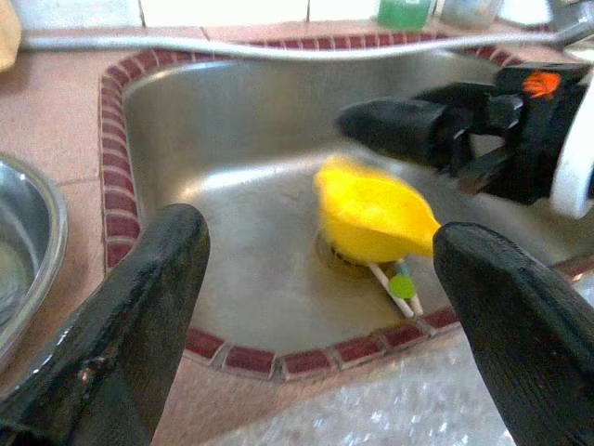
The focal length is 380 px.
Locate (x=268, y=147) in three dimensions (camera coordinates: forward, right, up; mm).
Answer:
(444, -38, 90)

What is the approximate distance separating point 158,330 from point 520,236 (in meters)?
0.455

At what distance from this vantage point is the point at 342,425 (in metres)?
0.119

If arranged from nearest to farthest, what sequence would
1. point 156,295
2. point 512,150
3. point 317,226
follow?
point 156,295
point 512,150
point 317,226

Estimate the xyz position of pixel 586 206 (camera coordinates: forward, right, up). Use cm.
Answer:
(15.0, 11.6, 0.7)

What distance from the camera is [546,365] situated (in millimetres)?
64

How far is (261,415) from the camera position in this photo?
119 millimetres

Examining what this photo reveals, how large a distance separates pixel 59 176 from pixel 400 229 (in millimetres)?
237

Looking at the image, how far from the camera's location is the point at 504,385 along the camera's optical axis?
75 mm

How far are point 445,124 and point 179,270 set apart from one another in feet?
0.509

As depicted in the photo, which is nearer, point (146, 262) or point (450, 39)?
point (146, 262)

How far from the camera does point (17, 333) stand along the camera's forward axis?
0.406 feet

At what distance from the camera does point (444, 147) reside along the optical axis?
0.186 meters

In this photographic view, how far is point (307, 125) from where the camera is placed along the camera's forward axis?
17.63 inches

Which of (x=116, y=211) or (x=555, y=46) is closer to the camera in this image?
(x=116, y=211)

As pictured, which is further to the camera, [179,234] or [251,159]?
[251,159]

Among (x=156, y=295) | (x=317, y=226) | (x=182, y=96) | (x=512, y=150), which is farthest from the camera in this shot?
(x=317, y=226)

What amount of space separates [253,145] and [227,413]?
0.351 metres

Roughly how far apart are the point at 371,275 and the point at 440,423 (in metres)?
0.254

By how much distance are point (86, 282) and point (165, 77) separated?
24.7 cm

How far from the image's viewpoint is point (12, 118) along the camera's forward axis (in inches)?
9.39

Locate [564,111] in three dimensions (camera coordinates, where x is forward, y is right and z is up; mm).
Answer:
(151, 109, 46)

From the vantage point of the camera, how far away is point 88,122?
245 mm
